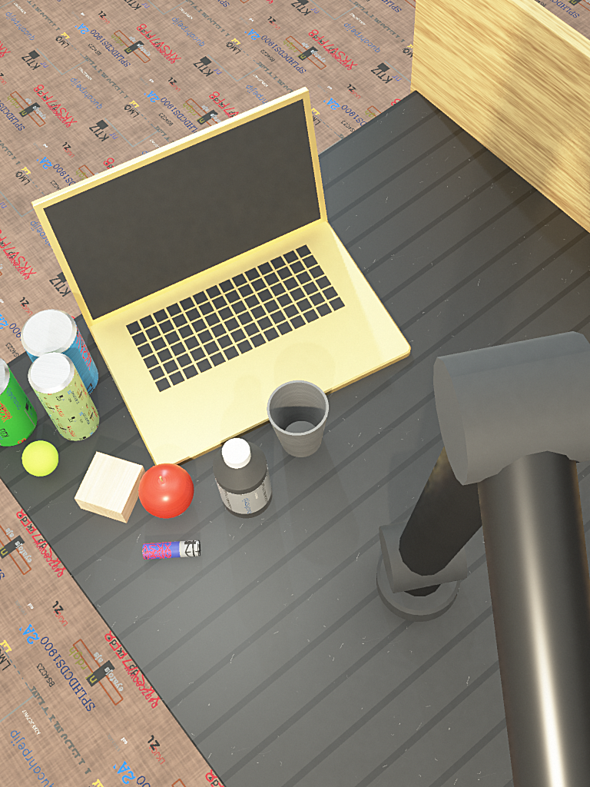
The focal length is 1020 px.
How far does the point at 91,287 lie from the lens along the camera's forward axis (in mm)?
1274

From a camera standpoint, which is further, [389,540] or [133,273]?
[133,273]

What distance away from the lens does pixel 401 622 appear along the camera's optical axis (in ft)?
3.705

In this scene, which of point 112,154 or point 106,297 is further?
point 112,154

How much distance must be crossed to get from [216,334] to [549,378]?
2.678 feet

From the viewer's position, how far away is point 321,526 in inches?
46.75

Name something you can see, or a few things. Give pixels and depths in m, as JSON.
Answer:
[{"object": "block", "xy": [111, 487], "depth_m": 1.189}, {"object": "can", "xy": [64, 396], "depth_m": 1.155}]

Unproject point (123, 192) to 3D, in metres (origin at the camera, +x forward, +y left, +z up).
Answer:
(1.192, 0.201, 0.236)

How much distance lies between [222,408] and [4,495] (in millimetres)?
1089

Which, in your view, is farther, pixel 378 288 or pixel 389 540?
pixel 378 288

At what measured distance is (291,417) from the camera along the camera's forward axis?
123.8 cm

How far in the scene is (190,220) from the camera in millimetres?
1268

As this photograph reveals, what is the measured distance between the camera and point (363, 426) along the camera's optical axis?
4.082 feet

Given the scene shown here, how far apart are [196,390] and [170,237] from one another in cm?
19.5

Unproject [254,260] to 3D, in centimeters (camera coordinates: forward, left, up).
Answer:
(135.4, 5.4, 17.7)

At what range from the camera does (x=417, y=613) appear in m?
1.101

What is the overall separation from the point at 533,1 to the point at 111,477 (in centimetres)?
75.3

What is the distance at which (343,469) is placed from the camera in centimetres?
122.0
